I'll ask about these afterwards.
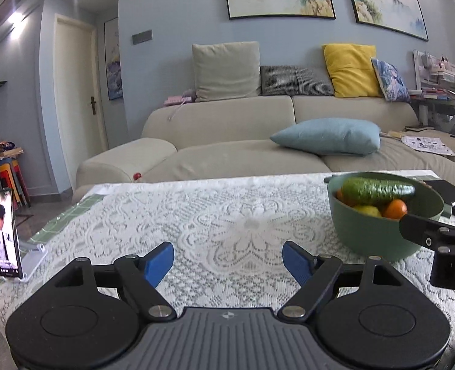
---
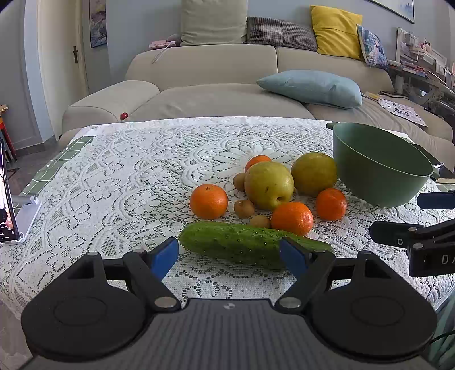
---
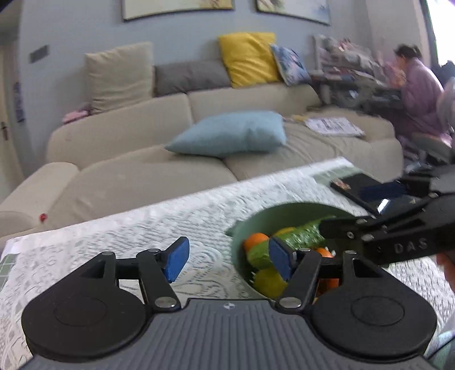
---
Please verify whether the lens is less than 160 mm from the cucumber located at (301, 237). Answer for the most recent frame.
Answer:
no
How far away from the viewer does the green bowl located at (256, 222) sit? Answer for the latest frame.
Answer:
That's 313 mm.
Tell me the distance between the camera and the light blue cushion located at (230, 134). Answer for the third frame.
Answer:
Roughly 749 mm from the viewpoint.
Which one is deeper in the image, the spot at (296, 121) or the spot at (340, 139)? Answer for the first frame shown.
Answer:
The spot at (296, 121) is more distant.
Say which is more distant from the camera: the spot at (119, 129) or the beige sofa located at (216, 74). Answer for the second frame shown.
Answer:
The beige sofa located at (216, 74), it's more distant.
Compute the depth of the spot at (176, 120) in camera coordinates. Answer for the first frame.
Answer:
It's about 1389 mm away.
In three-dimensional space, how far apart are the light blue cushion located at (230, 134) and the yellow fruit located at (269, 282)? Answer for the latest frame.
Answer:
~602 mm
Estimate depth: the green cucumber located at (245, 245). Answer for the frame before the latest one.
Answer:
Close to 194 mm.
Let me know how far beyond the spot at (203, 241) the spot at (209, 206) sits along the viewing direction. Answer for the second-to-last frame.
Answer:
Roughly 47 mm farther from the camera.
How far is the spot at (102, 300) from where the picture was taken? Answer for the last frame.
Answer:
Roughly 52 mm.
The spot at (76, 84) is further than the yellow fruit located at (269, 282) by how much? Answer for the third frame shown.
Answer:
Close to 777 mm.
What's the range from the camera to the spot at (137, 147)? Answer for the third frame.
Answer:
The depth is 1117 mm.
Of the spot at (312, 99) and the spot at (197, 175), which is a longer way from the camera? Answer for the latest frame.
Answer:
The spot at (312, 99) is farther.
